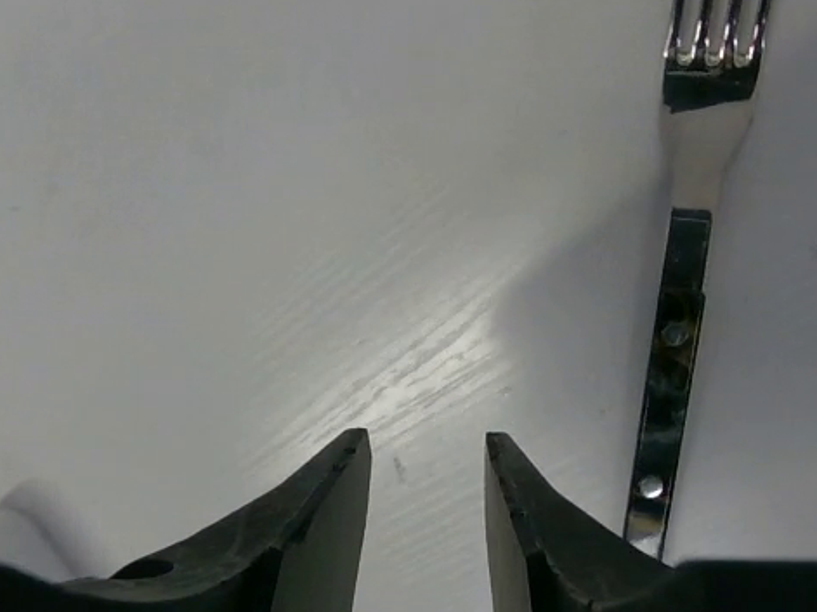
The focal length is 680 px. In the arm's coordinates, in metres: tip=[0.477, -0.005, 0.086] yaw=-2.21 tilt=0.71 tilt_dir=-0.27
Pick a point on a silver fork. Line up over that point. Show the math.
Silver fork: at (710, 78)
Going straight down, the gripper lands at: (499, 375)
Offset right in the picture ≈ 0.056 m
Offset up in the picture ≈ 0.084 m
Picture right, in the arm's axes = (cos(yaw), sin(yaw)) = (cos(-2.21), sin(-2.21)) = (-0.597, -0.803)
Picture up, in the arm's axes = (-sin(yaw), cos(yaw)) = (0.803, -0.597)
Move = offset right × picture right + offset up × picture up = 0.056 × (-0.597, -0.803) + 0.084 × (0.803, -0.597) = (0.034, -0.095) m
Target = tip + move = (0.477, -0.005) + (0.034, -0.095) = (0.511, -0.100) m
Distance to move = √(0.034² + (-0.095)²) = 0.101 m
Lined up before moving (within 0.02 m)? 0.101 ≥ 0.02, so no
